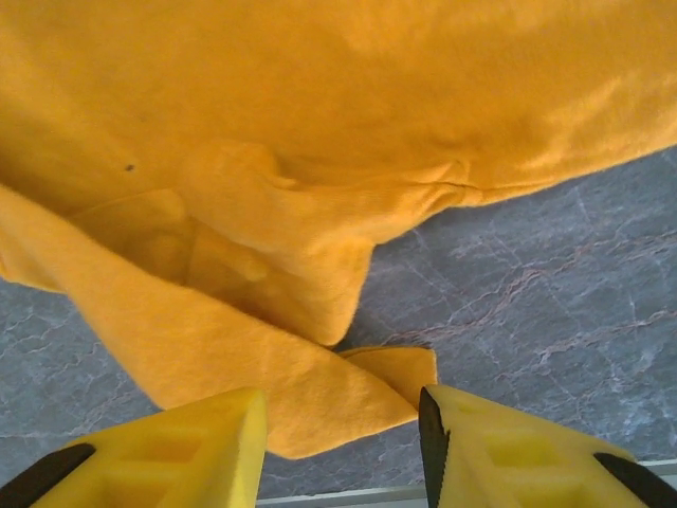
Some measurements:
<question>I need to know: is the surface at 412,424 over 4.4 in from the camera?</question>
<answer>yes</answer>
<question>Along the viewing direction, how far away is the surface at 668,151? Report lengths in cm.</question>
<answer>about 11.2 cm</answer>
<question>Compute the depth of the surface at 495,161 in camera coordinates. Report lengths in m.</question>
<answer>about 0.107 m</answer>
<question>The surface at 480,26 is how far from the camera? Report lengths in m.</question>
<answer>about 0.104 m</answer>
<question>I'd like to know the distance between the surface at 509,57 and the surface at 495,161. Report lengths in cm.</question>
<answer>about 2.6 cm</answer>
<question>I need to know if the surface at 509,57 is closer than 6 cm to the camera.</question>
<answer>no</answer>
